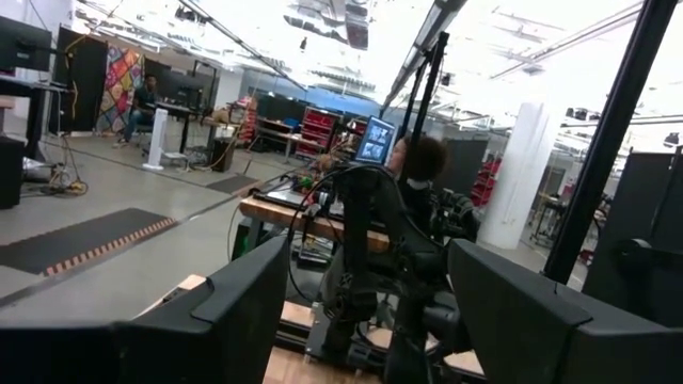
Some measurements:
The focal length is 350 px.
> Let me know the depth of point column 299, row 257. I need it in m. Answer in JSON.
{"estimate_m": 2.721}
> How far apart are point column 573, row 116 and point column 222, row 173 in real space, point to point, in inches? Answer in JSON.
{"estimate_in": 209.8}
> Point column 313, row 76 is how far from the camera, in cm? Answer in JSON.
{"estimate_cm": 551.1}
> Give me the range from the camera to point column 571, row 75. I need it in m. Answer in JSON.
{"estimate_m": 4.395}
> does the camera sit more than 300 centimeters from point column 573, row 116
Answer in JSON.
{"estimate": true}
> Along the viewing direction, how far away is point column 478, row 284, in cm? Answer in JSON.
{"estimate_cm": 8.7}
